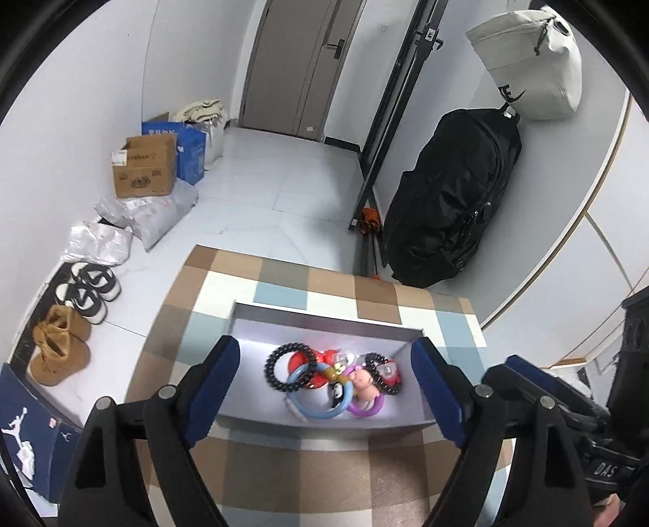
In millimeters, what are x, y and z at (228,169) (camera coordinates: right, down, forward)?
(-582, -656, 1356)

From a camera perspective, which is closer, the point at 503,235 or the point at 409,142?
the point at 503,235

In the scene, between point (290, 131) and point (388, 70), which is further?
point (290, 131)

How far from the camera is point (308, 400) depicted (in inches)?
8.35

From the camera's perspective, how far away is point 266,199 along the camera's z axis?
1217 mm

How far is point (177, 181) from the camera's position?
92.9cm

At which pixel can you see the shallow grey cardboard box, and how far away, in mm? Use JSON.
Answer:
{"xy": [325, 319], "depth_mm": 215}

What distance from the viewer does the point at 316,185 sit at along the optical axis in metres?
1.462

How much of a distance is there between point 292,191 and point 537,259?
1237 millimetres

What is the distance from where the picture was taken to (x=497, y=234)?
439mm

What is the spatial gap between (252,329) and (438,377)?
0.597ft

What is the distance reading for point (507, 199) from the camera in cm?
40.9

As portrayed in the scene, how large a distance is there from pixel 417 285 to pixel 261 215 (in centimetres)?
80.7

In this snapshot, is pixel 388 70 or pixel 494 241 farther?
pixel 388 70

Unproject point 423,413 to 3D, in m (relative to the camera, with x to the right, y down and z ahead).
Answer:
(0.091, 0.124, 0.189)

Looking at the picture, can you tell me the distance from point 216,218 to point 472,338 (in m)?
1.043

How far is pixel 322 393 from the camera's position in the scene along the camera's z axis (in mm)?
220

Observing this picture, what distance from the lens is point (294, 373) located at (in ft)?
0.712

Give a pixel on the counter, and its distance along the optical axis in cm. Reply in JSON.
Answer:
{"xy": [284, 466], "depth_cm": 16.2}
